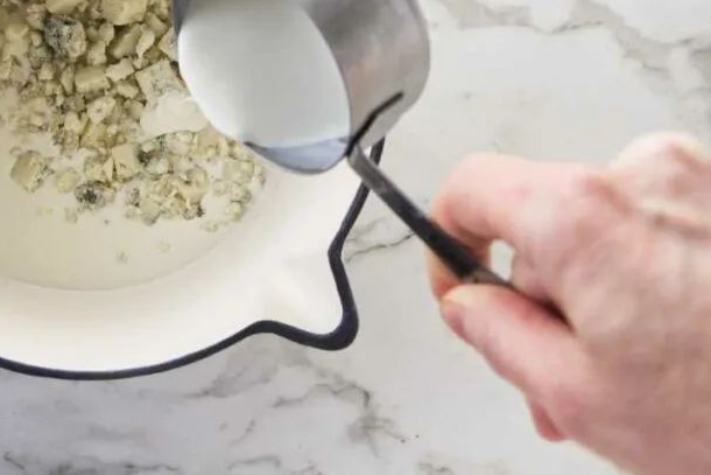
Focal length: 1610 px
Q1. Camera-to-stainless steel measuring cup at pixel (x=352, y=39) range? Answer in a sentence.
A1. The stainless steel measuring cup at pixel (x=352, y=39) appears at a camera distance of 18.9 inches.

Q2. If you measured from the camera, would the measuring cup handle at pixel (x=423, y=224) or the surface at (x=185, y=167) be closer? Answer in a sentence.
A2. From the camera's viewpoint, the closer of the measuring cup handle at pixel (x=423, y=224) and the surface at (x=185, y=167) is the measuring cup handle at pixel (x=423, y=224).

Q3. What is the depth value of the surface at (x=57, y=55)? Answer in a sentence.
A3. The camera sees the surface at (x=57, y=55) at a depth of 24.0 inches.

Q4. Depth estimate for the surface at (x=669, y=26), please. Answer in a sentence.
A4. From the viewpoint of this photo, the surface at (x=669, y=26) is 24.4 inches away.

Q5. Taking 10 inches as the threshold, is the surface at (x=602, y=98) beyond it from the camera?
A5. Yep

